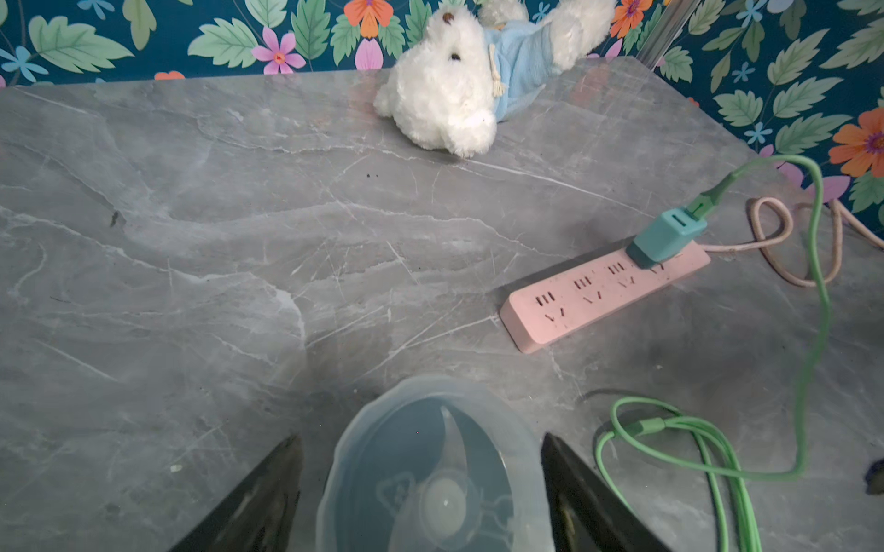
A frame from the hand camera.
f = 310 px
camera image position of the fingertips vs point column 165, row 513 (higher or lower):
higher
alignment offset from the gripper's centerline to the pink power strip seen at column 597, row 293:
right: 15 centimeters, then down: 4 centimeters
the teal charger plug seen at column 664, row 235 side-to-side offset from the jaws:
right: 20 centimeters
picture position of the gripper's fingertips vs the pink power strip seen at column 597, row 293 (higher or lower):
lower
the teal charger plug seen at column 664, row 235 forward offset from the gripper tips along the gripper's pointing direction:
19 centimeters
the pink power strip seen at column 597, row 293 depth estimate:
26 centimeters
